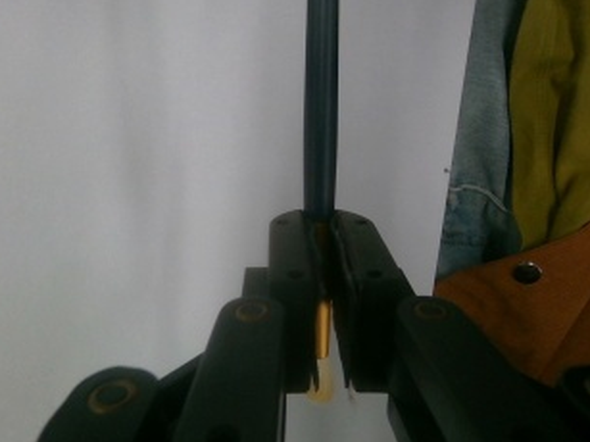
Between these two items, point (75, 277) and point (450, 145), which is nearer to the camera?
point (75, 277)

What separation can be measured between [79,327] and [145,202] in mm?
53

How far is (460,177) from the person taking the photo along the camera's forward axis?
0.887 ft

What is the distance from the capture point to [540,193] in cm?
23.7

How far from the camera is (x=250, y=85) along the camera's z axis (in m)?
0.167

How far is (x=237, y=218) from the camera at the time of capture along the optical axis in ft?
0.549

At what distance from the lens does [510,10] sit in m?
0.256

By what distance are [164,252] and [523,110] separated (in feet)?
0.697

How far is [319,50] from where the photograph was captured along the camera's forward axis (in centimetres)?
8.8

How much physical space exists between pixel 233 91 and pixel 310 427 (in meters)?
0.143

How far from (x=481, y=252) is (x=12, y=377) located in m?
0.266

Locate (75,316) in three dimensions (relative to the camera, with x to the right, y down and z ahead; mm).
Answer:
(-82, 36, 153)

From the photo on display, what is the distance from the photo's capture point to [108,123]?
0.154 m

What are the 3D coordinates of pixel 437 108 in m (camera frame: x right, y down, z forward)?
(0.064, -0.050, 0.189)

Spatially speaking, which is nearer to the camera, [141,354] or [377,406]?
[141,354]

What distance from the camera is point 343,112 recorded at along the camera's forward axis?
0.177 meters

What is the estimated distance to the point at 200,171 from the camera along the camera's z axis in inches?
6.43

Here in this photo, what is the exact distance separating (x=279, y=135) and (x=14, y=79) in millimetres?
100

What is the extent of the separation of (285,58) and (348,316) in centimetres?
12.5

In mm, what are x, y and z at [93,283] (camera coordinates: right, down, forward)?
(-76, 24, 154)
